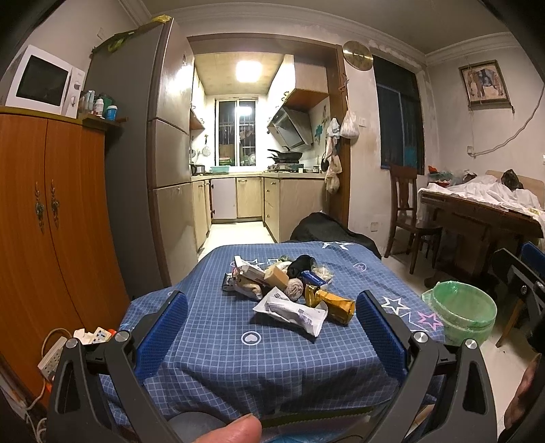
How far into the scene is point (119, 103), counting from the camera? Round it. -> 0.72 m.
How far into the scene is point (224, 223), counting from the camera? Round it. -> 3.46 m.
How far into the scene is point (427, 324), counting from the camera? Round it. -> 0.34 m.
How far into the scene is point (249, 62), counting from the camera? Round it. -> 2.05 m.
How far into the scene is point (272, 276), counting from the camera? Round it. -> 0.48 m.
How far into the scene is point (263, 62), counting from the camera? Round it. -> 2.08 m.
